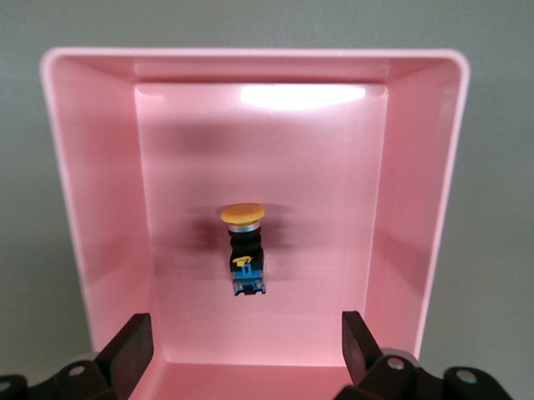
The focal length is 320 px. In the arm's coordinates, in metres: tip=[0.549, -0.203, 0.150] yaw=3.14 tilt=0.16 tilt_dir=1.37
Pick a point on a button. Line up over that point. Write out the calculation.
Button: at (243, 249)
Where the gripper would land: (260, 229)
Gap right in the picture: about -0.015 m
Gap up in the picture: about -0.017 m
Picture right, in the arm's axes = (cos(yaw), sin(yaw)) = (cos(3.14), sin(3.14)) = (-1.000, 0.002)
Picture up, in the arm's axes = (-sin(yaw), cos(yaw)) = (-0.002, -1.000)
Move = gap right * picture right + gap up * picture up = -0.015 * (-1.000, 0.002) + (-0.017) * (-0.002, -1.000) = (0.015, 0.017) m
New position = tip + move = (0.549, -0.203) + (0.015, 0.017) = (0.564, -0.186) m
Distance to move = sqrt(0.015^2 + 0.017^2) = 0.023 m
Lined up to begin with (within 0.02 m)? 0.023 >= 0.02, so no
